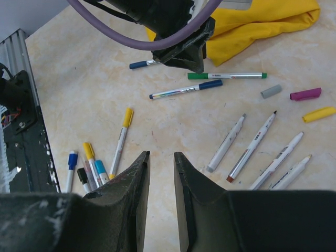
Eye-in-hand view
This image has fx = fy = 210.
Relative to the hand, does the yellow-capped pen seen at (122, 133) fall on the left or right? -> left
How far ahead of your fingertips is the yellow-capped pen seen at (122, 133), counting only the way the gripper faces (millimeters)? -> 167
